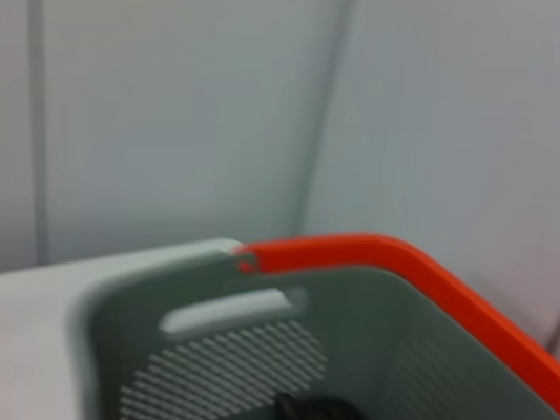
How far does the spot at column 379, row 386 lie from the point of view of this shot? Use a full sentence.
The camera sees the spot at column 379, row 386 at a depth of 51.4 centimetres.

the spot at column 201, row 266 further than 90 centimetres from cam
No.

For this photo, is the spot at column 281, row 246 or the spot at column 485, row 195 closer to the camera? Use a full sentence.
Of the spot at column 281, row 246 and the spot at column 485, row 195, nearest the camera position is the spot at column 281, row 246.

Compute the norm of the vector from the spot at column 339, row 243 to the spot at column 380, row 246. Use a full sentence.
The spot at column 380, row 246 lies at a distance from the spot at column 339, row 243 of about 3.1 centimetres.

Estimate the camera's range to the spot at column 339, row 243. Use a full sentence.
The spot at column 339, row 243 appears at a camera distance of 46.5 centimetres.

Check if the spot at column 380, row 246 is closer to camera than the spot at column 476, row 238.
Yes.

